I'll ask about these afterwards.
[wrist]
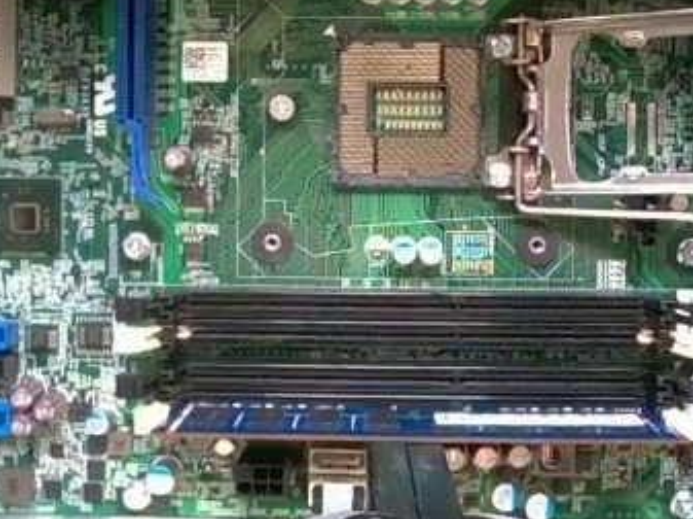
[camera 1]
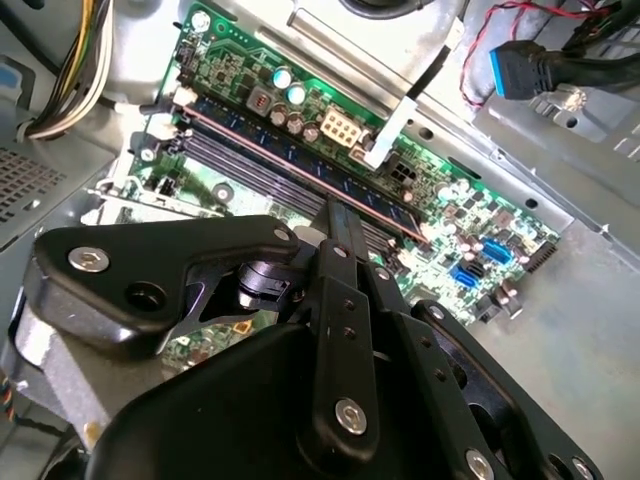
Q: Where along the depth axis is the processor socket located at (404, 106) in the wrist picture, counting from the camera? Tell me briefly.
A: The camera is 0.230 m from the processor socket located at (404, 106) in the wrist picture.
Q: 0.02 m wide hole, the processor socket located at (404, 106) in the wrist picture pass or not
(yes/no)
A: No.
